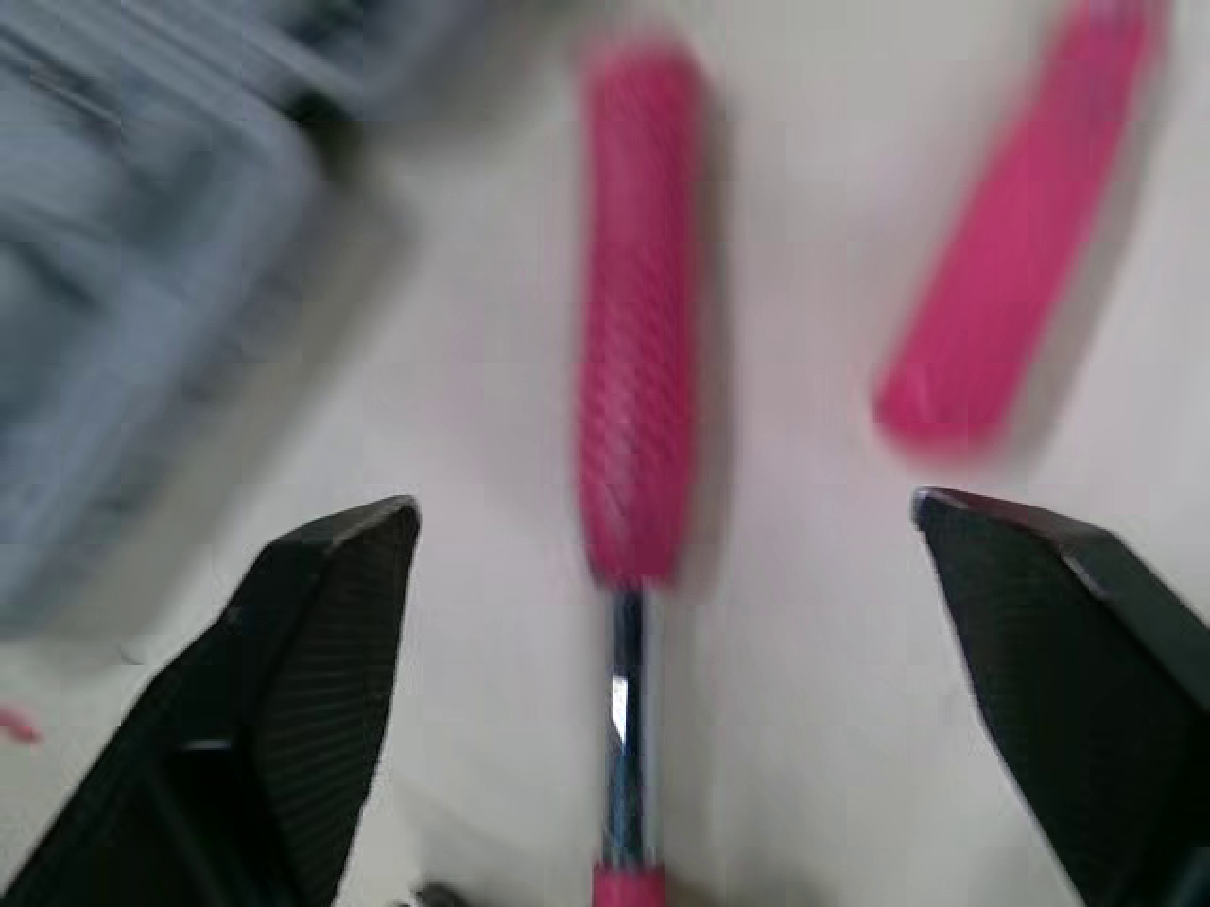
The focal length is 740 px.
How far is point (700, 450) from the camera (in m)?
0.135
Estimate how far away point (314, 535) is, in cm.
7.8
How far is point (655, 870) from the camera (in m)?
0.123
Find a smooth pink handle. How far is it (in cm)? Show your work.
Location: (955, 376)
Edges: (975, 198), (1083, 247)
Size in the image = √((1083 − 975)² + (247 − 198)²) = 119 px
Physical size ≈ 1.8 cm
Distance from the camera = focal length × physical size / size in the image = 740 × 1.8 / 119 = 11.2 cm
